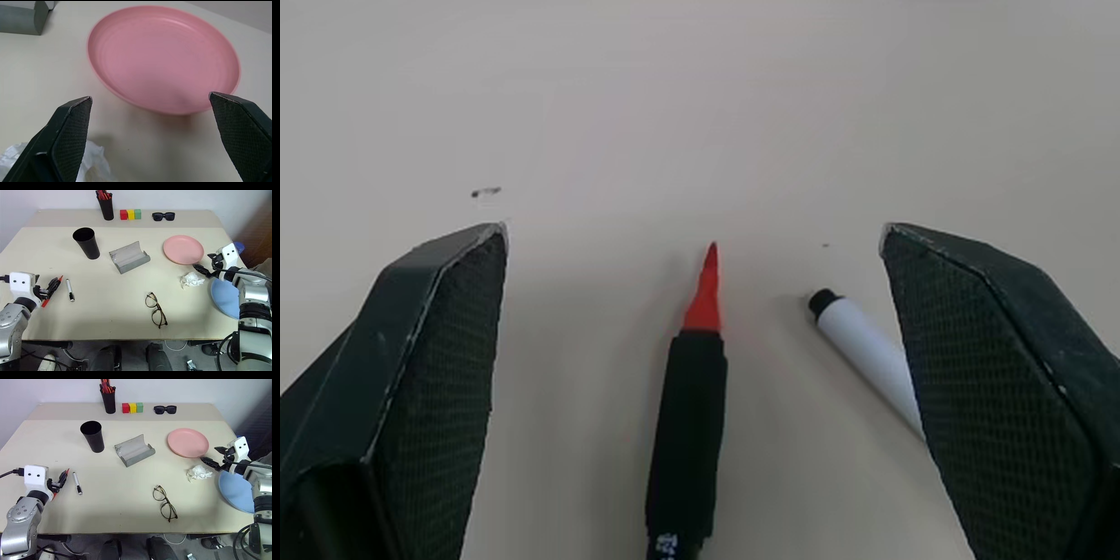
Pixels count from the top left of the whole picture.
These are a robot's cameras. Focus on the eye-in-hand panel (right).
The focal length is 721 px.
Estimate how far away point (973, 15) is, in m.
0.232
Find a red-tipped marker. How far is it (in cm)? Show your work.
Pixel: (686, 425)
Edges: (655, 426), (721, 434)
Size in the image = sqrt((721 - 655)^2 + (434 - 426)^2) = 66 px
Real size ≈ 1.4 cm
Distance = focal length * real size / size in the image = 721 * 1.4 / 66 = 15.3 cm
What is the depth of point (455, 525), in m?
0.077
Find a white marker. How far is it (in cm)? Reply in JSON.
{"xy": [867, 354], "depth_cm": 15.6}
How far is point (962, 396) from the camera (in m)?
0.080
